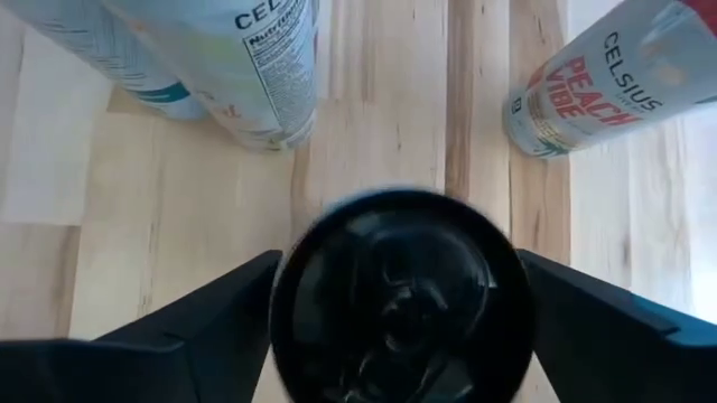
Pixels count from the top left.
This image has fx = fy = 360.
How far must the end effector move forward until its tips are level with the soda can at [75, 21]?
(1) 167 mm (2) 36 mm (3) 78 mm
2

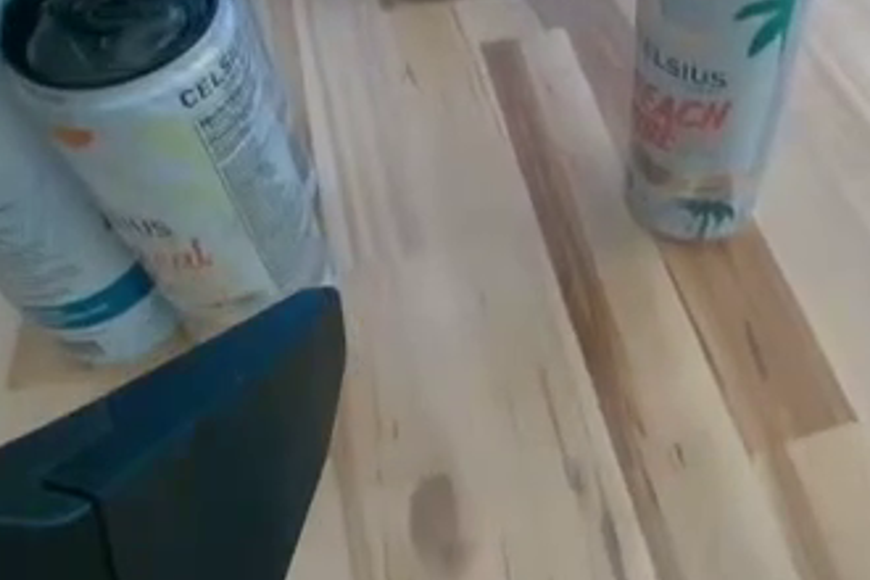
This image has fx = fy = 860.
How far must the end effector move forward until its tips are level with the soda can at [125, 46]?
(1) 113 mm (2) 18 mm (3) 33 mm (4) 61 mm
1

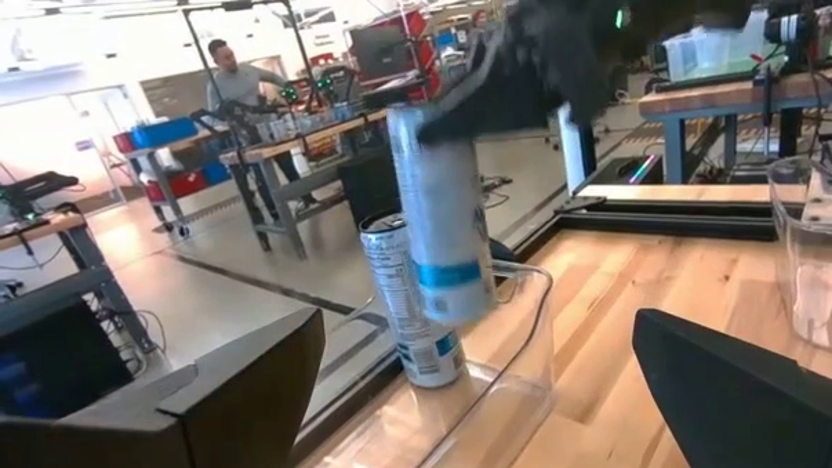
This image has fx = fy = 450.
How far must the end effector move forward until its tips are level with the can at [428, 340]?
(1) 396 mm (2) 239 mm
2

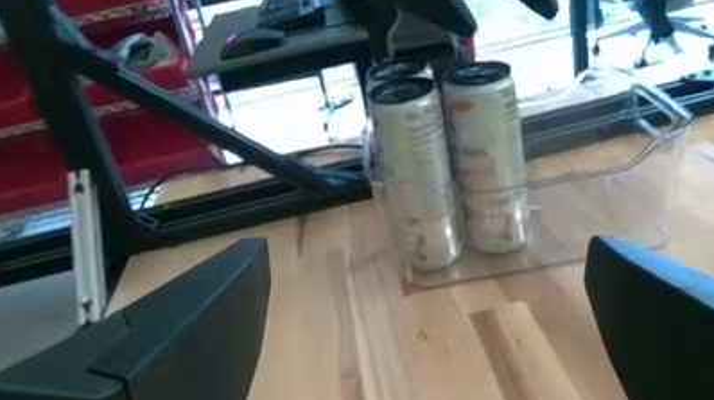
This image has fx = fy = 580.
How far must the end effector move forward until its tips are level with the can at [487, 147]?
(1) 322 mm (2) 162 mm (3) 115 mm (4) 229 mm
1

